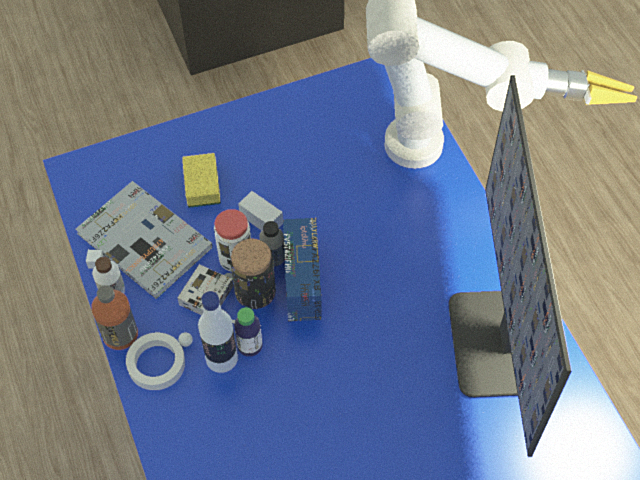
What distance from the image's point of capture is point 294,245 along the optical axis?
1.992m

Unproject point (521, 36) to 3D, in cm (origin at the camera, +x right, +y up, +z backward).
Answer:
(66.2, 66.8, -342.9)

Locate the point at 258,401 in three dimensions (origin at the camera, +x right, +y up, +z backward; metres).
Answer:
(-0.113, -0.298, -1.925)

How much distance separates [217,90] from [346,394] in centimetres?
162.2

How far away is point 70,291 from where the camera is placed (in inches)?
115.26

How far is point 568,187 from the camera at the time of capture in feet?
10.188

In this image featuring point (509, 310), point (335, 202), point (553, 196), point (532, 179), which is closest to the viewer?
point (532, 179)

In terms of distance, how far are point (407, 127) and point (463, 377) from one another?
517 millimetres

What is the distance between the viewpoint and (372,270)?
2.073m

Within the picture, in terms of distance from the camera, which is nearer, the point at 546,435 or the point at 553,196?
the point at 546,435

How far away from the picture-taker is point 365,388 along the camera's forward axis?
1938 millimetres

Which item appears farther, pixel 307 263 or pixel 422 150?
pixel 422 150

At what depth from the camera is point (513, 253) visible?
1.781 metres

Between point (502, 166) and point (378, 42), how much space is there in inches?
12.51

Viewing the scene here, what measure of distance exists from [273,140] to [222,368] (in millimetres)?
553

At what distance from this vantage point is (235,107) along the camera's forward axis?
7.538 feet

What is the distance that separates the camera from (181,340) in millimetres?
1968
